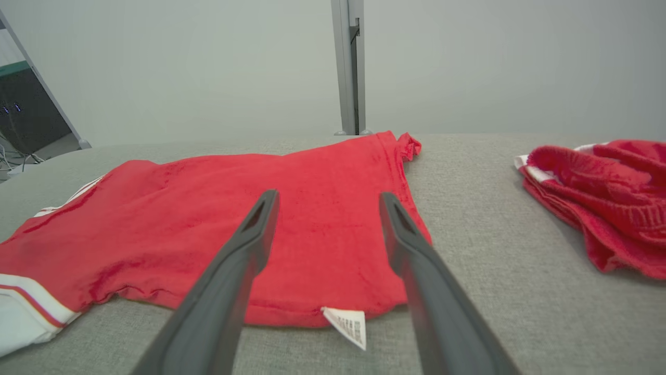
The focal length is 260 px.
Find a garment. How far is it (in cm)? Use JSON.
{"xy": [597, 183], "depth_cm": 17.6}
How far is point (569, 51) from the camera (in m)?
0.505
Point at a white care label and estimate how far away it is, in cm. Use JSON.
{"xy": [347, 319], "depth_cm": 14.3}
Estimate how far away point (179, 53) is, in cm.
66.3
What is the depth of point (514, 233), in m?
0.199
